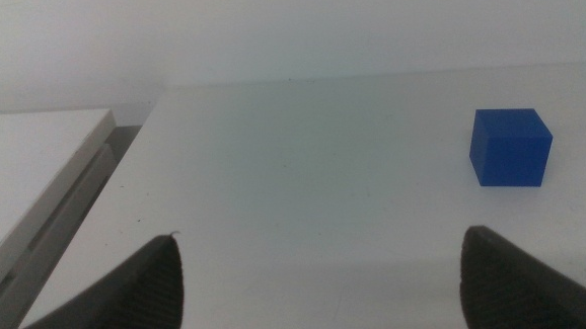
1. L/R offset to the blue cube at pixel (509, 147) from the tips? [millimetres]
166 millimetres right.
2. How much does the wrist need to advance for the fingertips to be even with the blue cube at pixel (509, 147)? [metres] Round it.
Approximately 0.26 metres.
